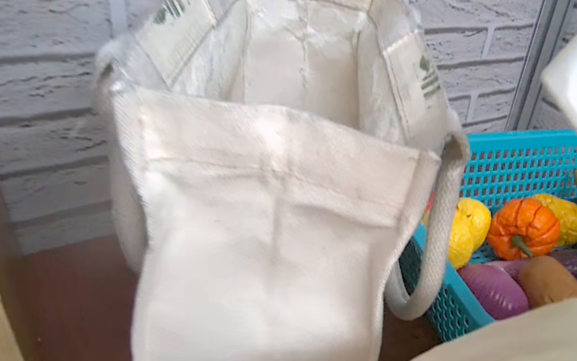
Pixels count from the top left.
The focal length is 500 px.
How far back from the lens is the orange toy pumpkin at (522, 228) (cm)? That's 49.0 centimetres.
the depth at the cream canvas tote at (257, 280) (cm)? 24.6 centimetres.
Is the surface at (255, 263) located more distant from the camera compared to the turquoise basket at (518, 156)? no
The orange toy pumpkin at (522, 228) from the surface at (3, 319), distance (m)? Roughly 0.443 metres in a straight line.
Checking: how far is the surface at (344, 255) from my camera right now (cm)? It's about 23.2 centimetres away.
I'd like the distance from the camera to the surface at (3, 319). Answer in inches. 9.8 inches, roughly.
